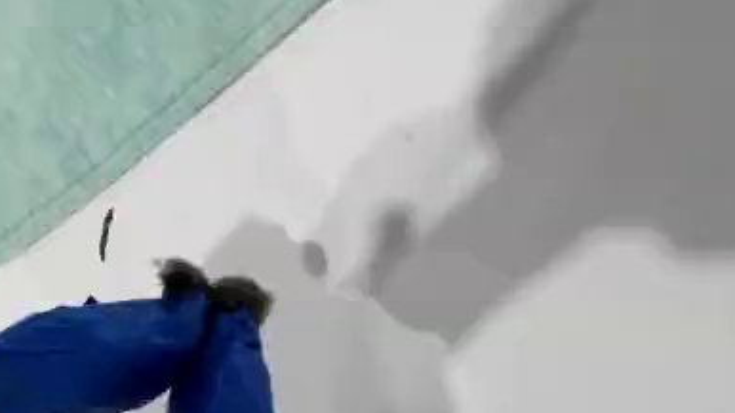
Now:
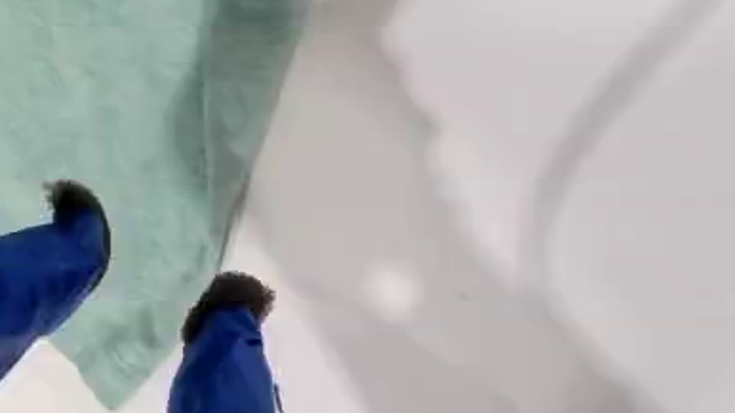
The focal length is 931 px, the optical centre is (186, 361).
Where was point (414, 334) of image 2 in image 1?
[279, 253]
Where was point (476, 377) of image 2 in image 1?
[331, 342]
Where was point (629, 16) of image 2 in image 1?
out of view
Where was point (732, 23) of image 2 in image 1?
out of view
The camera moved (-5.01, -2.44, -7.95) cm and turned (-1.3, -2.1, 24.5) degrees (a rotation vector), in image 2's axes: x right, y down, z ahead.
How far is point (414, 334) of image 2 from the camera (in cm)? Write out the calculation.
In image 1: (279, 253)
Lens distortion: small
With the camera's turn undone = (279, 253) rotated by (1.3, 2.1, -24.5) degrees = (255, 195)
Shift in x = 255 - 414 = -159 px
Pixels from centre = 255 - 186 = 69 px
Depth = (focal length × move right - pixels from centre × move ahead) / shift = (931 × (-5.01) - 69 × (-7.95)) / (-159) = (-4664.31 - (-548.55)) / (-159) = -4115.76 / (-159) = 25.9 cm
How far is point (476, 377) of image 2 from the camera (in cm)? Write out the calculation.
In image 1: (331, 342)
Lens distortion: small
With the camera's turn undone = (331, 342) rotated by (1.3, 2.1, -24.5) degrees = (340, 255)
Shift in x = 340 - 476 = -136 px
Pixels from centre = 340 - 186 = 154 px
Depth = (focal length × move right - pixels from centre × move ahead) / shift = (931 × (-5.01) - 154 × (-7.95)) / (-136) = (-4664.31 - (-1224.3)) / (-136) = -3440.01 / (-136) = 25.3 cm
